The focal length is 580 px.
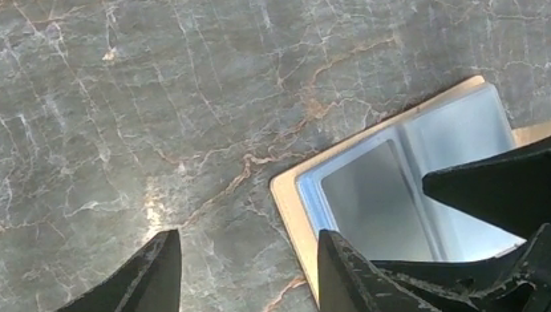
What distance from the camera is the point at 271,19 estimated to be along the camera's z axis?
287mm

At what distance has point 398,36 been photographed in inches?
12.85

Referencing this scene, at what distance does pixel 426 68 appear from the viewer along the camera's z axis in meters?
0.335

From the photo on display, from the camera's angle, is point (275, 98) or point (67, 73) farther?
point (275, 98)

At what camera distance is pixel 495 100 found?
0.348 m

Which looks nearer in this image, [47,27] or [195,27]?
[47,27]

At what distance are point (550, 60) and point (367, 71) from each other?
0.154 m

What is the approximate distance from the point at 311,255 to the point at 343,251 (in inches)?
6.56

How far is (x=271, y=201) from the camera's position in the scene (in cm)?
28.4

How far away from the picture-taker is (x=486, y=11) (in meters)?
0.361

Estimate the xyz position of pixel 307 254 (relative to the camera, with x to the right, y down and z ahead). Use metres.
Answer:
(0.016, 0.049, 0.287)

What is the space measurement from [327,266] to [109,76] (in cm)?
15.8

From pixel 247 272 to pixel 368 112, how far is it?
0.109m

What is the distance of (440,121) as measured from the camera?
1.075ft

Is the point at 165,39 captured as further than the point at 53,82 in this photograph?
Yes

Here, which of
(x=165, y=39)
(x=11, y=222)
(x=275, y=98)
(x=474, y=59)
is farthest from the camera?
(x=474, y=59)

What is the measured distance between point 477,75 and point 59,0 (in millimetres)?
240

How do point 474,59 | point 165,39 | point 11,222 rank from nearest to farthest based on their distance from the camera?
point 11,222, point 165,39, point 474,59

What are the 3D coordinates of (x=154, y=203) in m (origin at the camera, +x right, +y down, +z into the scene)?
(-0.054, 0.021, 0.254)

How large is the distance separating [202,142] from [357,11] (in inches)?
4.55

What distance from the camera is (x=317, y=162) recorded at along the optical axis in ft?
0.970

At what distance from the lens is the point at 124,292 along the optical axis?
0.098m

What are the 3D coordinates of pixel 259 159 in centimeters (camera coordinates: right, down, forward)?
(-0.8, 0.2, 28.1)
